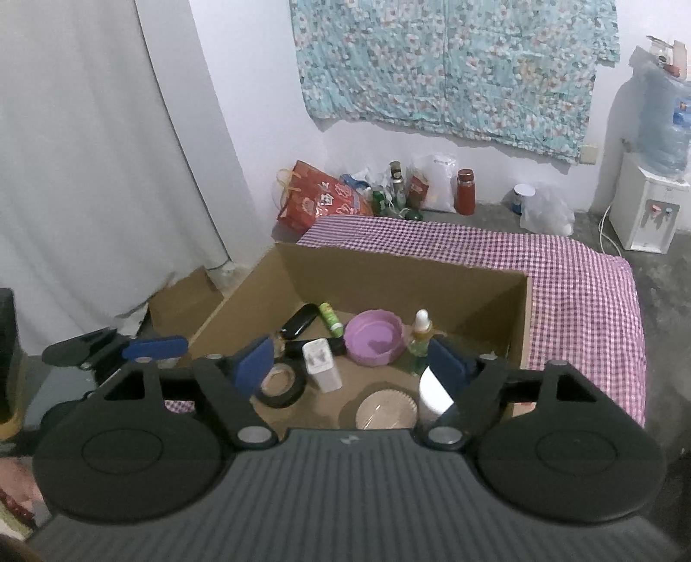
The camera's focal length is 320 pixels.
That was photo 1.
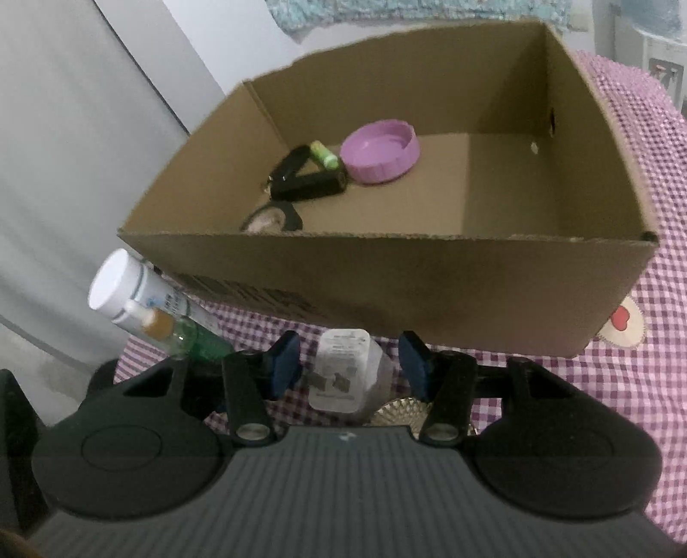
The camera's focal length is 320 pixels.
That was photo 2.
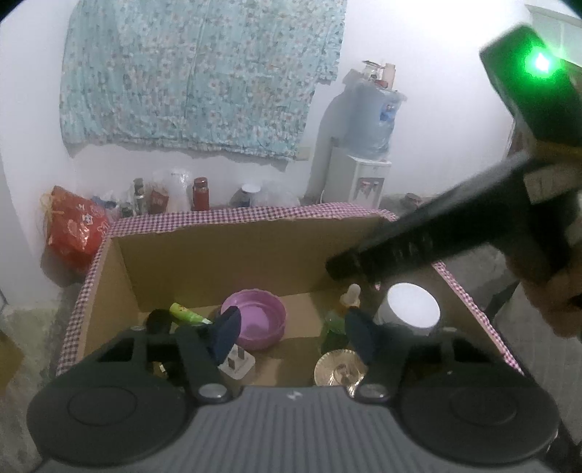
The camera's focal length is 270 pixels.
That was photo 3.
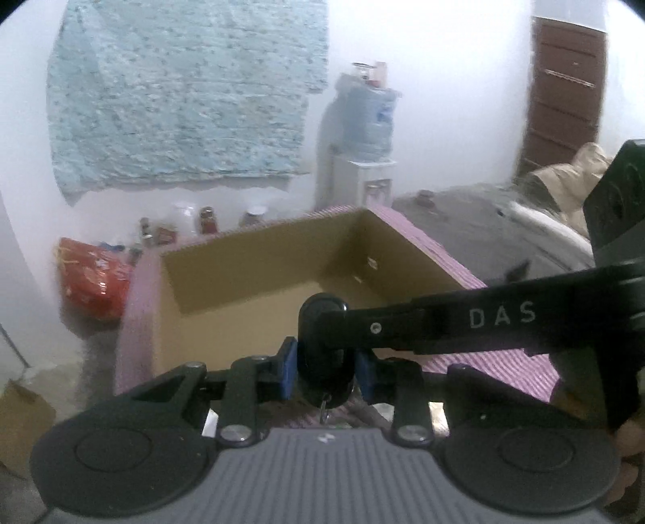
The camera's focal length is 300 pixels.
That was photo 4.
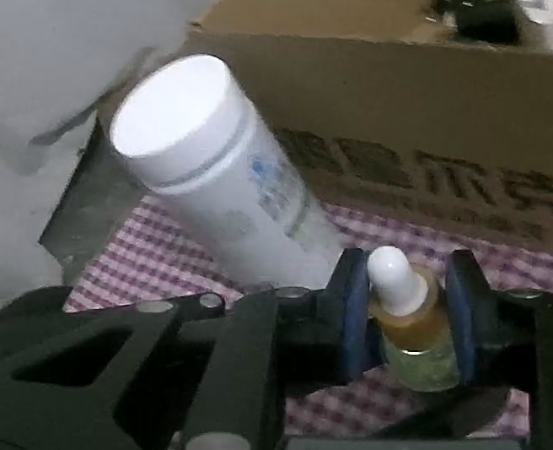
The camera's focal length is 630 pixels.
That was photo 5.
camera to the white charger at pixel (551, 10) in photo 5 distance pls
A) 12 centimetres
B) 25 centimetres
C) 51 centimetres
B

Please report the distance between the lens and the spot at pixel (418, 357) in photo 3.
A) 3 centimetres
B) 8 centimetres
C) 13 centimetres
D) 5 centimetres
B

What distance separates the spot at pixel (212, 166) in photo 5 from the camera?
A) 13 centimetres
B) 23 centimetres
B

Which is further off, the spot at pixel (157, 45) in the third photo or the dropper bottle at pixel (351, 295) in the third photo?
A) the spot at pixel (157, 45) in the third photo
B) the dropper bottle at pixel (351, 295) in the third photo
A

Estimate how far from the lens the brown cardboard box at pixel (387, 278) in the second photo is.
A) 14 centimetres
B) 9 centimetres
A

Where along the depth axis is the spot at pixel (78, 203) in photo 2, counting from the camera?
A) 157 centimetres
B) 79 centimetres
B

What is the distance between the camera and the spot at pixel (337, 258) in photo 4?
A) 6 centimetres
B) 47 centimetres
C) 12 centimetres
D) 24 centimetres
B

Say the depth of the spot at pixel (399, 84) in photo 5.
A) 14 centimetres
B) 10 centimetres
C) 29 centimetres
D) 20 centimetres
D

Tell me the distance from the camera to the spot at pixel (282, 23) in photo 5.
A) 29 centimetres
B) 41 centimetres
A

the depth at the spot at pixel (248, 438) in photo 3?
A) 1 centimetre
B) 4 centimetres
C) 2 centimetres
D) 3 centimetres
B

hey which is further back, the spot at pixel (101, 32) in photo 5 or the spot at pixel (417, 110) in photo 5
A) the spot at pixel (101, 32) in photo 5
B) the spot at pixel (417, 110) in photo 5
A

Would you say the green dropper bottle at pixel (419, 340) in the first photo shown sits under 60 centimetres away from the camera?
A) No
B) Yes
B

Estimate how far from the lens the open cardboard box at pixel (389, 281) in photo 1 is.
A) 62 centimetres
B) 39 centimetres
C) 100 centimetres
B

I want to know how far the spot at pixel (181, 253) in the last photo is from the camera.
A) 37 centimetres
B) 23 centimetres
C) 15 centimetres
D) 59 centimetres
A

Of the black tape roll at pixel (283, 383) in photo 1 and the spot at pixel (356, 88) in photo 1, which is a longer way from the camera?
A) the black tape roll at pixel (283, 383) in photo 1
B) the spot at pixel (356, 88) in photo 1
B

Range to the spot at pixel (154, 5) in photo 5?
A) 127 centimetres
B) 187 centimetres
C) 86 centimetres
A

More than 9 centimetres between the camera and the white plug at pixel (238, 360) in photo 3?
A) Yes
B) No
A

